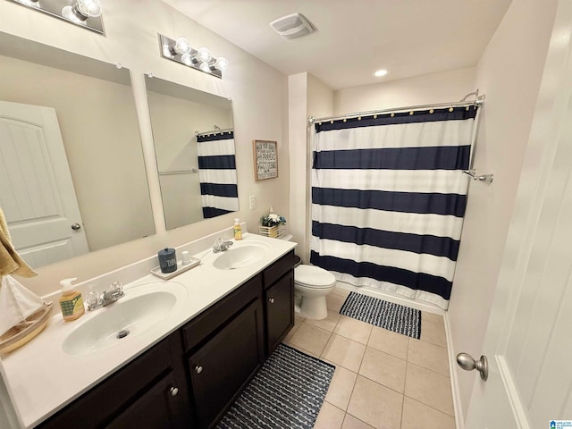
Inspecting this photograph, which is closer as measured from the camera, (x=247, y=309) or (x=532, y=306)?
(x=532, y=306)

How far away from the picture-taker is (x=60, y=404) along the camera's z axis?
2.11ft

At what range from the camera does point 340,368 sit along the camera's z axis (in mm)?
1660

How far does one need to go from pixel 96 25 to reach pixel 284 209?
1.96m

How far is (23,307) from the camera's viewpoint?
0.88m

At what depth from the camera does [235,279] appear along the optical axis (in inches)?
50.4

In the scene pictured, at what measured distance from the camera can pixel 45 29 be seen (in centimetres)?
94

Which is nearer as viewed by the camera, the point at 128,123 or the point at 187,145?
the point at 128,123

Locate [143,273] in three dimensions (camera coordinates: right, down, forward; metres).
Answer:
(-0.83, 0.34, 1.31)

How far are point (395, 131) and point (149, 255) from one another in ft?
7.30

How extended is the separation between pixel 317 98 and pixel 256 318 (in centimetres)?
231

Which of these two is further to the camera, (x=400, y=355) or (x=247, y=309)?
(x=400, y=355)

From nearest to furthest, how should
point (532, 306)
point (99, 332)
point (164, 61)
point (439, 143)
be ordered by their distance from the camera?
point (532, 306), point (99, 332), point (164, 61), point (439, 143)

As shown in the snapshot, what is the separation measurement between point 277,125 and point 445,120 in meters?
1.49

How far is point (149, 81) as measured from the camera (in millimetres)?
1281

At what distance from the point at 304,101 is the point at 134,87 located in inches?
62.0

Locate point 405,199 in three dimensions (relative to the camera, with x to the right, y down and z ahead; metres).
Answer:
(1.14, -0.14, 2.16)

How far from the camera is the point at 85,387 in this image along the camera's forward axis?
691 millimetres

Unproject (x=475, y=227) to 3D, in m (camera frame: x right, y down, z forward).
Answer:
(1.26, 0.09, 1.50)

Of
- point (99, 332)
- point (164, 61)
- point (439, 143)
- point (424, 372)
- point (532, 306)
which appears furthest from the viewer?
point (439, 143)

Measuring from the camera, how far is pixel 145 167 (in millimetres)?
1289

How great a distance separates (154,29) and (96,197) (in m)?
0.99

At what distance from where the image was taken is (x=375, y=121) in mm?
2156
